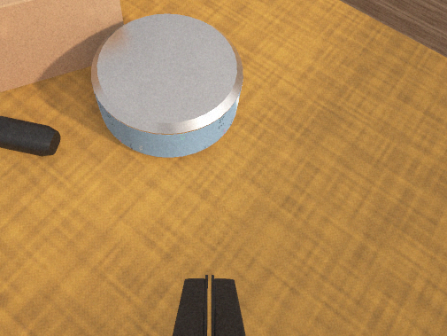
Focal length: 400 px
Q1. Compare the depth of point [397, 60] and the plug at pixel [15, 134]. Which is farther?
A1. Point [397, 60].

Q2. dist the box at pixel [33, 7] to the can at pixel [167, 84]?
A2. Roughly 80 mm.

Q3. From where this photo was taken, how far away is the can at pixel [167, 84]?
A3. Roughly 210 mm.

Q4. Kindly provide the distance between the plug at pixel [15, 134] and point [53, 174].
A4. Roughly 29 mm.

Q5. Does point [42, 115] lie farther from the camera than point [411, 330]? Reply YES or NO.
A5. YES.

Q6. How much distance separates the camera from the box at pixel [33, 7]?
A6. Roughly 199 mm.

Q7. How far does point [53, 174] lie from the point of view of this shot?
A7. Roughly 219 mm.

